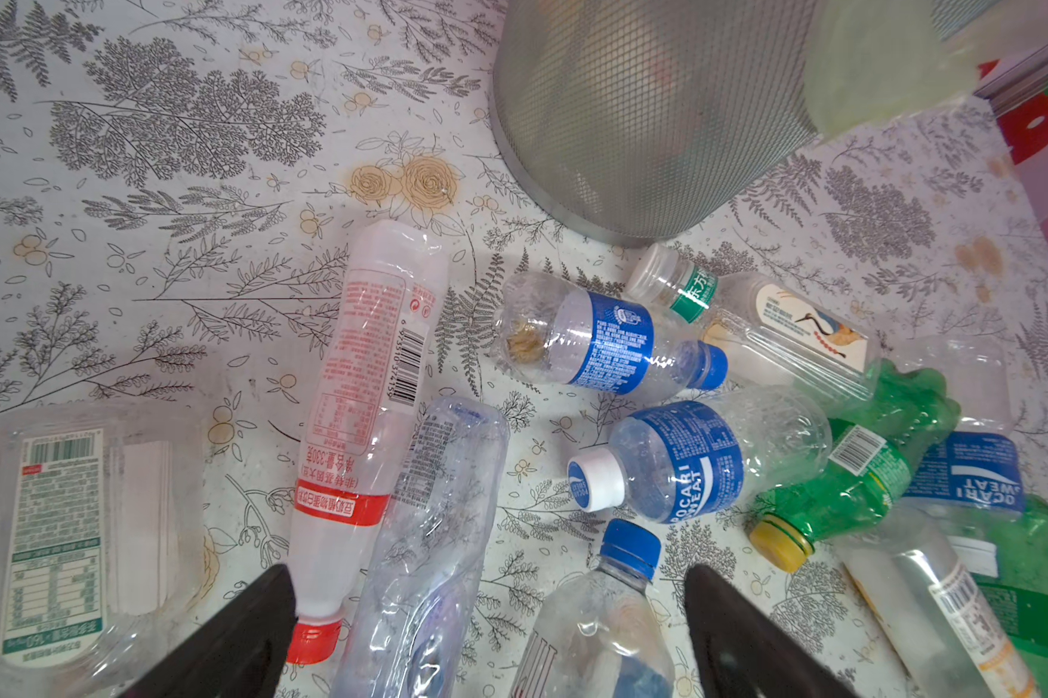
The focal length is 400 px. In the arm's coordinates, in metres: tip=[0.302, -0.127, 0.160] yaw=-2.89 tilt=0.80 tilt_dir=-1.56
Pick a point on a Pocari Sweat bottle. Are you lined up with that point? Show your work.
Pocari Sweat bottle: pixel (575, 336)
Spot straight below the gripper: (434, 540)
Gap right in the picture ≈ 0.072 m
Gap up in the picture ≈ 0.098 m
Picture right, in the arm's axes = (cos(yaw), sin(yaw)) = (cos(-2.89), sin(-2.89)) = (-0.969, -0.249)
Picture up, in the arm's axes = (-sin(yaw), cos(yaw)) = (0.249, -0.969)
Move = gap right * picture right + gap up * picture up = 0.072 * (-0.969, -0.249) + 0.098 * (0.249, -0.969) = (-0.045, -0.113) m
Goal = tip + move = (0.302, -0.127) + (-0.045, -0.113) = (0.257, -0.240) m
Distance to move = sqrt((-0.045)^2 + (-0.113)^2) = 0.122 m
Lined up (within 0.02 m)? 0.122 >= 0.02, so no
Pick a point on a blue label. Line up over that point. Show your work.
Blue label: pixel (694, 431)
Spot straight below the gripper: (434, 540)
Gap right in the picture ≈ 0.141 m
Gap up in the picture ≈ 0.050 m
Picture right, in the arm's axes = (cos(yaw), sin(yaw)) = (cos(-2.89), sin(-2.89)) = (-0.969, -0.249)
Picture up, in the arm's axes = (-sin(yaw), cos(yaw)) = (0.249, -0.969)
Move = gap right * picture right + gap up * picture up = 0.141 * (-0.969, -0.249) + 0.050 * (0.249, -0.969) = (-0.124, -0.084) m
Goal = tip + move = (0.302, -0.127) + (-0.124, -0.084) = (0.178, -0.211) m
Distance to move = sqrt((-0.124)^2 + (-0.084)^2) = 0.150 m
Lined up already (within 0.02 m)? 0.150 >= 0.02, so no
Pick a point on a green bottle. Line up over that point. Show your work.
Green bottle: pixel (885, 435)
Spot straight below the gripper: (434, 540)
Gap right in the picture ≈ 0.288 m
Gap up in the picture ≈ 0.052 m
Picture right, in the arm's axes = (cos(yaw), sin(yaw)) = (cos(-2.89), sin(-2.89)) = (-0.969, -0.249)
Picture up, in the arm's axes = (-sin(yaw), cos(yaw)) = (0.249, -0.969)
Move = gap right * picture right + gap up * picture up = 0.288 * (-0.969, -0.249) + 0.052 * (0.249, -0.969) = (-0.266, -0.122) m
Goal = tip + move = (0.302, -0.127) + (-0.266, -0.122) = (0.036, -0.249) m
Distance to move = sqrt((-0.266)^2 + (-0.122)^2) = 0.293 m
Lined up already (within 0.02 m)? 0.293 >= 0.02, so no
